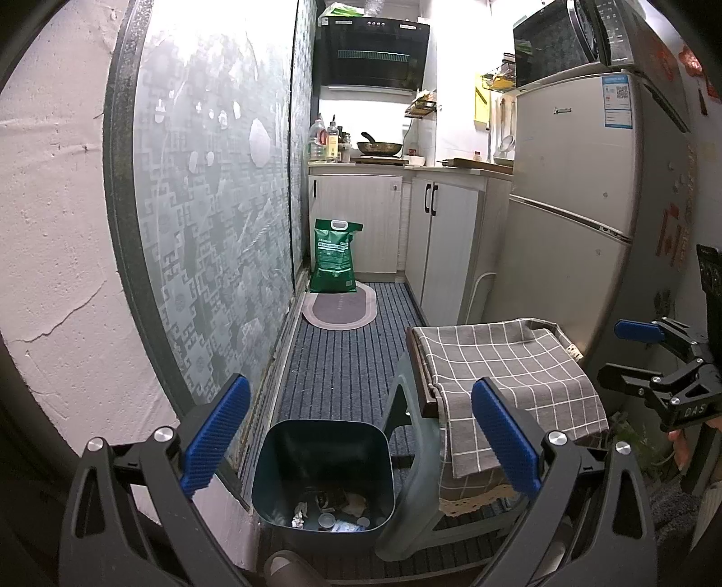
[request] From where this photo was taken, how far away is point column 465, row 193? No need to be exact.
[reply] Maybe 31 inches.
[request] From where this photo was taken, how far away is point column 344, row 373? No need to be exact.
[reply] Maybe 40 inches.
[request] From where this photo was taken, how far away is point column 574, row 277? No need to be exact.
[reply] Maybe 16 inches.
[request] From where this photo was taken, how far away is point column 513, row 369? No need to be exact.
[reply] Maybe 15 inches.
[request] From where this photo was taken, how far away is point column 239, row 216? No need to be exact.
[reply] Maybe 23 inches.
